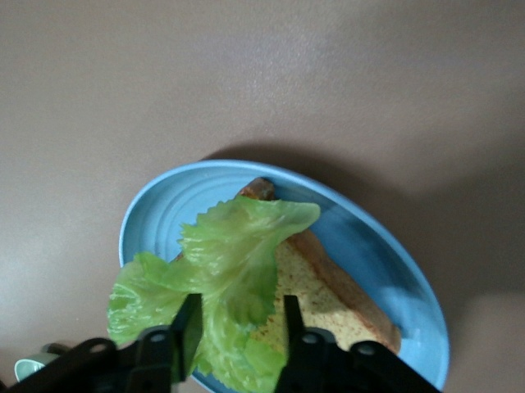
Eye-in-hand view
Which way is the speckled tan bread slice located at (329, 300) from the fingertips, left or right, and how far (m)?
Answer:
0.045 meters to the right
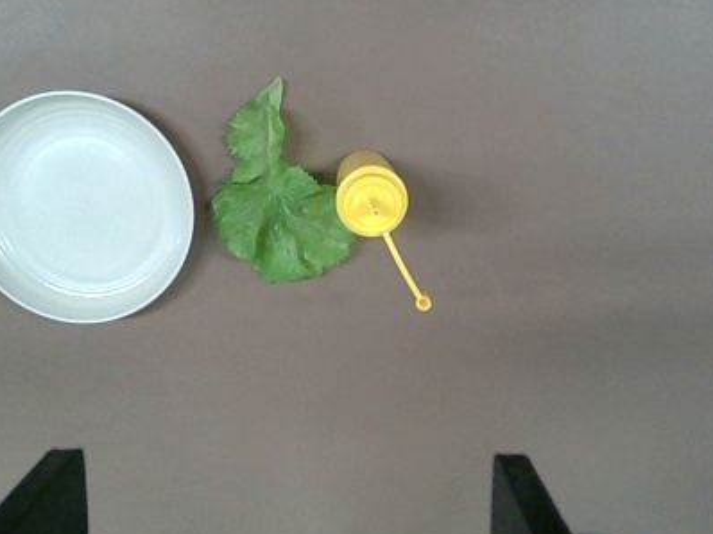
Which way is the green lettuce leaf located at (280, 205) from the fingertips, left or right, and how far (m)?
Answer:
0.037 meters to the left
